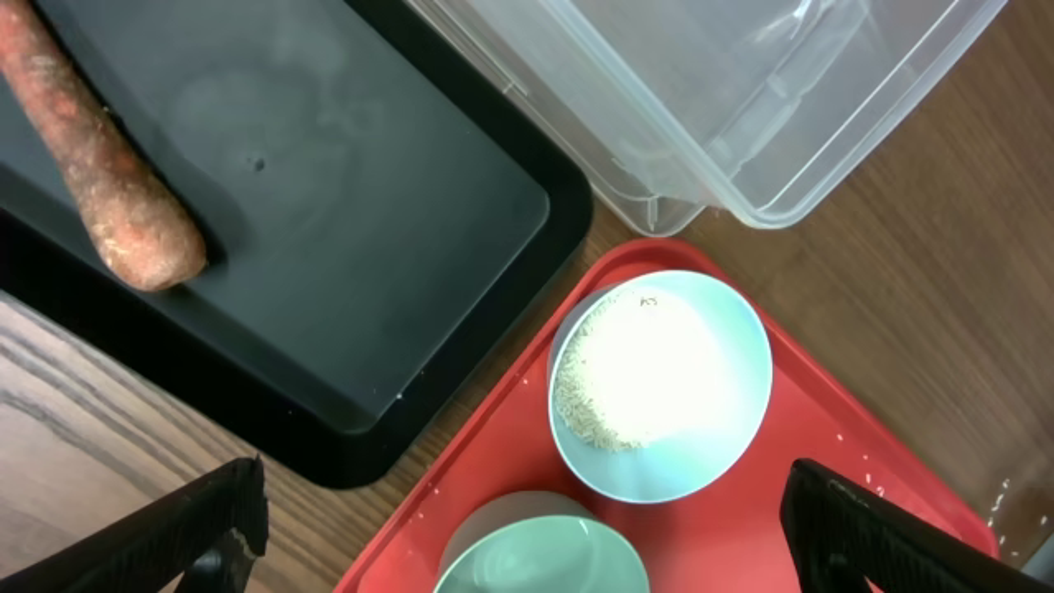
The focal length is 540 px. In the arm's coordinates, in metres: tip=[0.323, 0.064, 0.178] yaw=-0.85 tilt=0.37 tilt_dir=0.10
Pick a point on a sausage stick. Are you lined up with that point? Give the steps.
Sausage stick: pixel (144, 233)
Spot straight below the gripper: (446, 305)
Offset right in the image ≈ -0.122 m
Offset up in the image ≈ 0.038 m
Image right, in the arm's axes = (cos(yaw), sin(yaw)) = (cos(-0.85), sin(-0.85)) = (0.660, -0.751)
Image up, in the arm's axes = (-sin(yaw), cos(yaw)) = (0.751, 0.660)
Move = offset right × image right + offset up × image up = -0.122 × (0.660, -0.751) + 0.038 × (0.751, 0.660) = (-0.052, 0.117) m
Goal = tip + move = (0.323, 0.064) + (-0.052, 0.117) = (0.271, 0.181) m
Distance to move = √((-0.052)² + 0.117²) = 0.128 m
Lined up (within 0.02 m)? 0.128 ≥ 0.02, so no
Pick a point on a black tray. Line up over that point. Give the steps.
Black tray: pixel (389, 205)
Spot straight below the gripper: (446, 305)
Offset right in the image ≈ -0.027 m
Offset up in the image ≈ 0.051 m
Image right, in the arm's axes = (cos(yaw), sin(yaw)) = (cos(-0.85), sin(-0.85)) = (0.660, -0.751)
Image up, in the arm's axes = (-sin(yaw), cos(yaw)) = (0.751, 0.660)
Move = offset right × image right + offset up × image up = -0.027 × (0.660, -0.751) + 0.051 × (0.751, 0.660) = (0.020, 0.054) m
Goal = tip + move = (0.323, 0.064) + (0.020, 0.054) = (0.343, 0.118) m
Distance to move = √(0.020² + 0.054²) = 0.058 m
Lined up before the move (within 0.02 m)? 0.058 ≥ 0.02, so no
